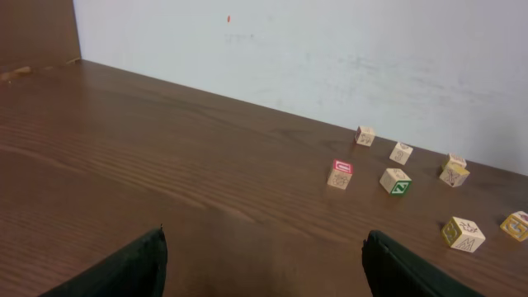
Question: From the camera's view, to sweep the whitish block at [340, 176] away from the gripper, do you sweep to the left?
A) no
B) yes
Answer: A) no

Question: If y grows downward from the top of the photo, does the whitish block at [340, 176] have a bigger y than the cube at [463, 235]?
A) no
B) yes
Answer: A) no

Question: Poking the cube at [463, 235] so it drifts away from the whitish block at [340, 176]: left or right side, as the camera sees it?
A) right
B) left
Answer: B) left

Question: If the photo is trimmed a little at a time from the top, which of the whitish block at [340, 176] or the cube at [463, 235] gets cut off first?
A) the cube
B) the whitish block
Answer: B) the whitish block

